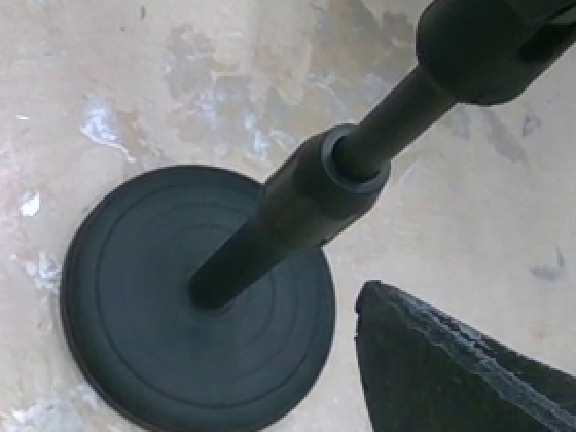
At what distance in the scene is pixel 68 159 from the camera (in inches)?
14.12

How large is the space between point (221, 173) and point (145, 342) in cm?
7.9

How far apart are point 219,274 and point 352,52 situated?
0.158m

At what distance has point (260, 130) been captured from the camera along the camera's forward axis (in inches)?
15.57

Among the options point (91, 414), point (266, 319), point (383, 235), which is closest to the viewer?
point (91, 414)

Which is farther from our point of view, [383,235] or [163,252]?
[383,235]

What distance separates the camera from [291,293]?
359mm

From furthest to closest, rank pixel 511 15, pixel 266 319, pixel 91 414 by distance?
pixel 266 319, pixel 91 414, pixel 511 15

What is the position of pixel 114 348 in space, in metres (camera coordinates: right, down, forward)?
(-0.065, 0.049, 0.327)

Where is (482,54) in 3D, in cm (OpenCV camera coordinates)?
(2.8, -2.4, 14.1)

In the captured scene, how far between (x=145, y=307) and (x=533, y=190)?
0.197 metres

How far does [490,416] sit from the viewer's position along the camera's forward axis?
0.343 feet

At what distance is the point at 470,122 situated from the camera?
43.6 cm

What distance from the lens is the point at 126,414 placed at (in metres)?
0.330

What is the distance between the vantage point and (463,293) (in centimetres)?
40.5

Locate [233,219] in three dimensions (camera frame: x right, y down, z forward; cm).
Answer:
(-2.3, 0.1, 36.2)

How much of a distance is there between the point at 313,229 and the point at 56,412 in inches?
5.56

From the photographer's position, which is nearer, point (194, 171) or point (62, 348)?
point (62, 348)

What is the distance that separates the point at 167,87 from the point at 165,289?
0.313ft

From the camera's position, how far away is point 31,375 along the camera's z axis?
32.6cm

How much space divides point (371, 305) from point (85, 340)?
0.201 metres

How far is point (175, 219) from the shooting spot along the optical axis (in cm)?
35.3

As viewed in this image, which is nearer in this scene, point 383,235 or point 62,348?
point 62,348
